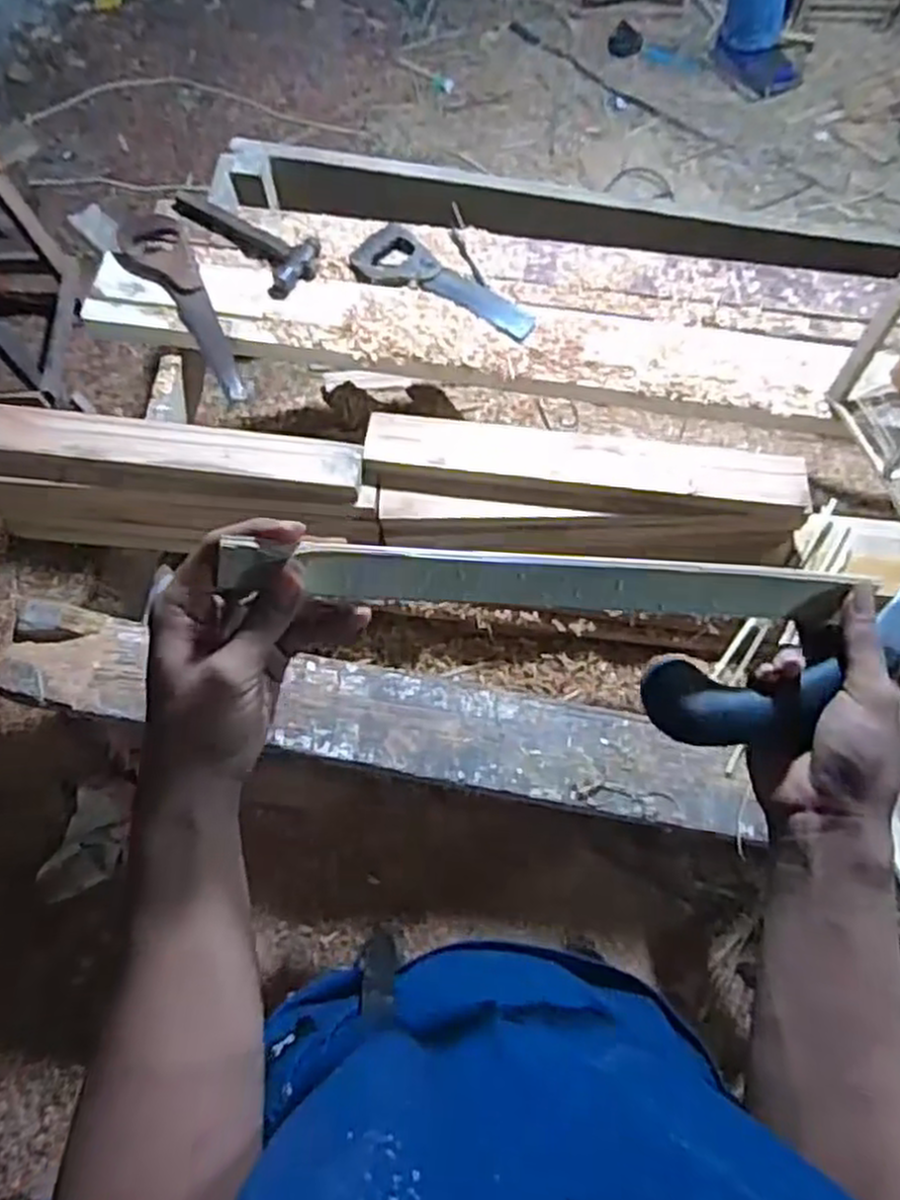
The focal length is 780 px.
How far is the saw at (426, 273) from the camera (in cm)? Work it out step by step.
Edges: (350, 254), (535, 327)
Real size ~ 31.6 cm
Size in pixels = sqrt((535 - 350)**2 + (327 - 254)**2) = 199 px
Distance = focal length * real size / size in pixels = 780 * 31.6 / 199 = 123.9 cm
